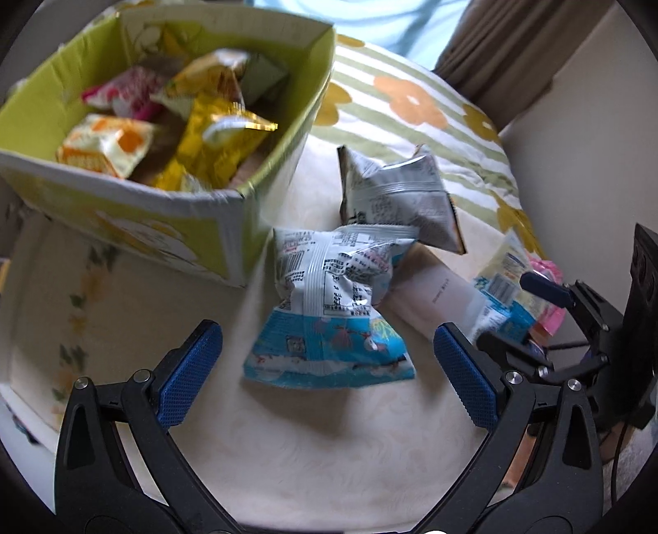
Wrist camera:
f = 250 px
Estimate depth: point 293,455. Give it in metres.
about 0.15 m

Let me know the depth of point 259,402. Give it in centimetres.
about 16 cm

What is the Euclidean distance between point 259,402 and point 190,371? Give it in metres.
about 0.11 m

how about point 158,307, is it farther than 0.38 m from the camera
no

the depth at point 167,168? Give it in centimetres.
about 15 cm

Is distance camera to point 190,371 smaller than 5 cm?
no

